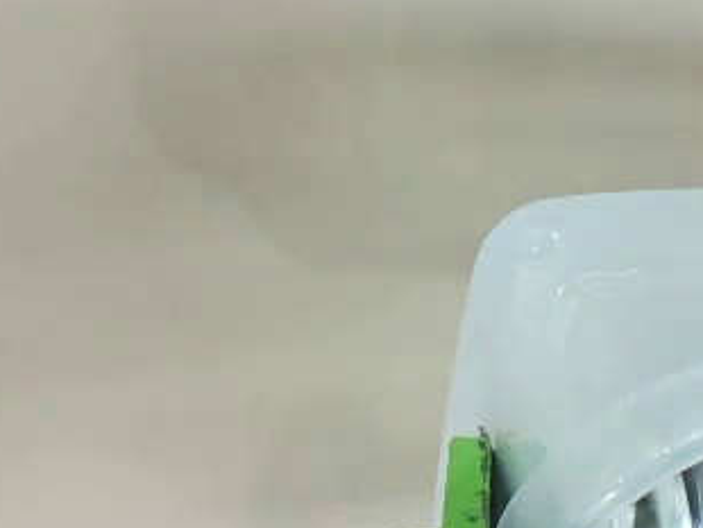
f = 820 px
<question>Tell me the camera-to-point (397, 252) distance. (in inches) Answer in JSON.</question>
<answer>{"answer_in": 13.1}</answer>
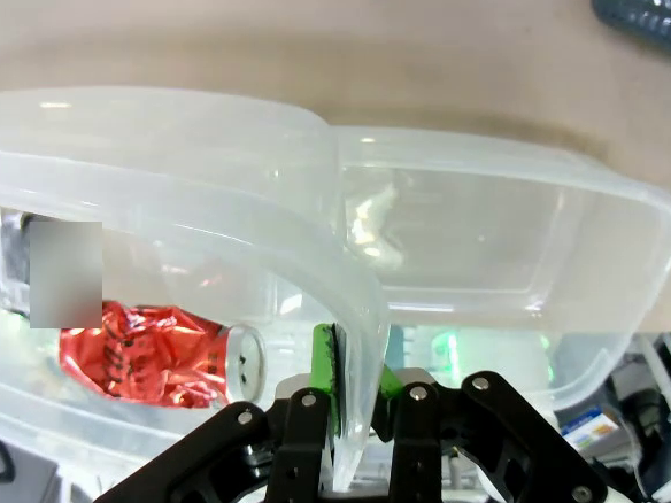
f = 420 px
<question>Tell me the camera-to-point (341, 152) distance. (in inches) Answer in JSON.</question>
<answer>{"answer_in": 11.1}</answer>
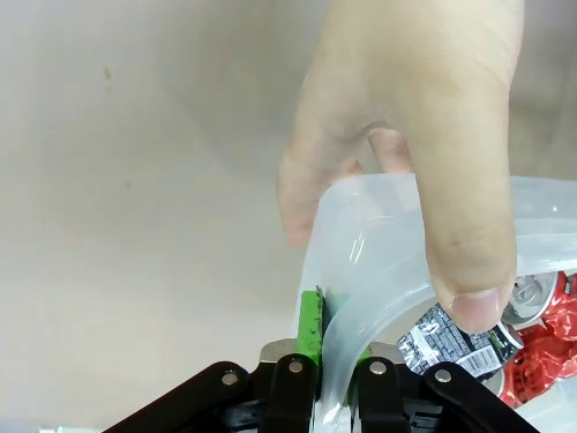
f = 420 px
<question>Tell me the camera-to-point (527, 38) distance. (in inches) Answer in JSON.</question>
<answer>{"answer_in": 12.4}</answer>
